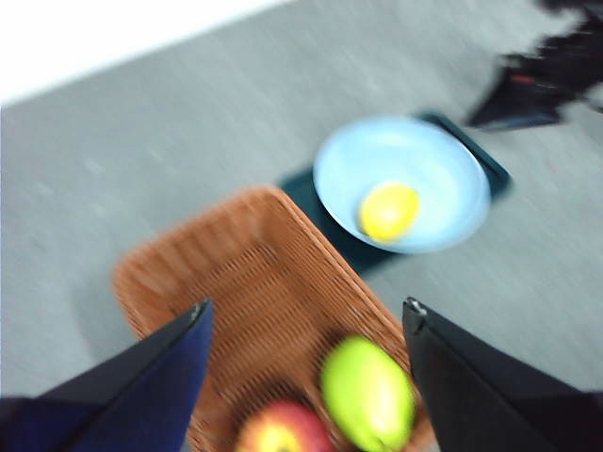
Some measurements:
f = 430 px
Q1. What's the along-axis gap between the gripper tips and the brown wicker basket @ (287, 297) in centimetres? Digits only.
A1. 28.7

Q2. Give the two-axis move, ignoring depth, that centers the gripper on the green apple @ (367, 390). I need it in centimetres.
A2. 4.6 right, 16.4 down

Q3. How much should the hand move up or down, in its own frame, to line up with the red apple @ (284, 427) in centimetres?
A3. 18.3 down

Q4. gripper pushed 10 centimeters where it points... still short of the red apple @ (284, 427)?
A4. Yes.

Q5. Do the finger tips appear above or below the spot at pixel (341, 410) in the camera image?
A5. Above.

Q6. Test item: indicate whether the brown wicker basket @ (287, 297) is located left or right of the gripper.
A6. left

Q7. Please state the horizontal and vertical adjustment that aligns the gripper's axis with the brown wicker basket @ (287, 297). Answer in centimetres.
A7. 2.2 left, 15.9 down

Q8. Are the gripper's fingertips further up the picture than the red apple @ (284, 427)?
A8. Yes.

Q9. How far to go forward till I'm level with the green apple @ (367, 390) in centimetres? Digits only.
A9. 15.2

